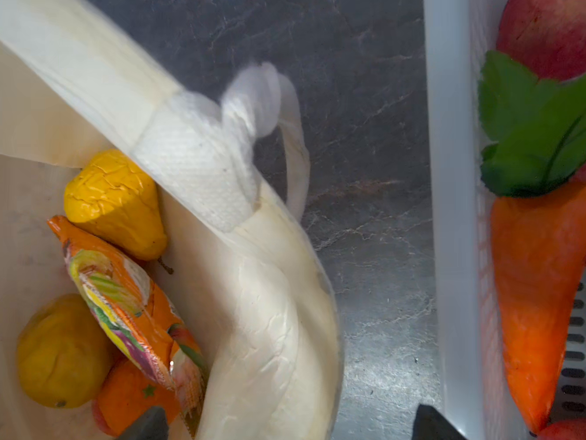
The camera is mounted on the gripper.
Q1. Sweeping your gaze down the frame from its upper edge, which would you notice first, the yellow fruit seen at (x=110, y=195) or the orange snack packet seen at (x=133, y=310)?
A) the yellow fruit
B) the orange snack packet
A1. A

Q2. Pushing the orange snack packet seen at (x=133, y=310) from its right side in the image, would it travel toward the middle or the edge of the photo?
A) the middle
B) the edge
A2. B

